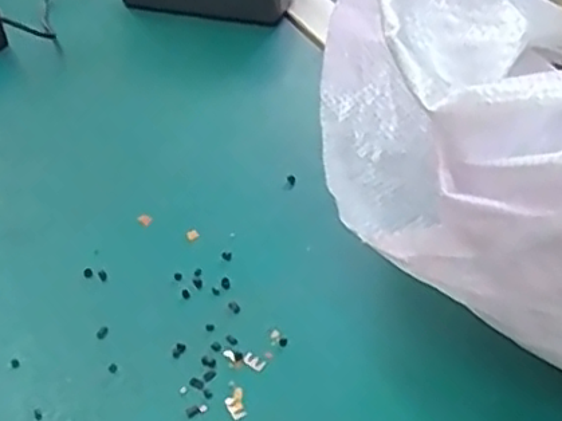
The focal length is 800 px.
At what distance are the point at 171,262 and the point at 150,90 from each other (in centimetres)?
16.6

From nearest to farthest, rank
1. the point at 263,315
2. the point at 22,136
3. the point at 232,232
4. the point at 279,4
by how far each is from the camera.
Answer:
1. the point at 263,315
2. the point at 232,232
3. the point at 22,136
4. the point at 279,4

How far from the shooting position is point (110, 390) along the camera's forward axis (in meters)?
0.356

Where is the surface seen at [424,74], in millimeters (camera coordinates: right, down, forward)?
(48, -46, 270)

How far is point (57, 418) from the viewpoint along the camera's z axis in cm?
34.6

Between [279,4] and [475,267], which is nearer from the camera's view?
[475,267]

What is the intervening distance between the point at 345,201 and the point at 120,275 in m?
0.140

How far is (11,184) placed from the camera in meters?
0.458

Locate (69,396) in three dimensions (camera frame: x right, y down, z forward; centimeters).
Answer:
(-9.4, 8.2, 35.5)

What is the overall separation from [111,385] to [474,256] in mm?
174

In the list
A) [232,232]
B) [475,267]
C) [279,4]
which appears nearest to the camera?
[475,267]

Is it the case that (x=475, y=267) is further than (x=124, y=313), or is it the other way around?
(x=124, y=313)

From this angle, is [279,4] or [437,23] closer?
[437,23]

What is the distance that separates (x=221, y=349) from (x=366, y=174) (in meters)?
0.105

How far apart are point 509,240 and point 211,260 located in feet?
0.605

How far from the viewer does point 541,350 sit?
0.309m

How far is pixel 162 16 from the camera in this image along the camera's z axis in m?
0.612

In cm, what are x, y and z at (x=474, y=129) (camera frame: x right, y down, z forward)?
(6.3, -2.7, 26.1)

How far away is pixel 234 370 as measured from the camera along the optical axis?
1.195 feet

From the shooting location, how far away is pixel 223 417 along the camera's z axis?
346mm

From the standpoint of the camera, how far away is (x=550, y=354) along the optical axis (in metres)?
0.309

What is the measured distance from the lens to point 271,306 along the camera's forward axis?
1.278 ft

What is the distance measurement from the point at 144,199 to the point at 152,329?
0.316 ft
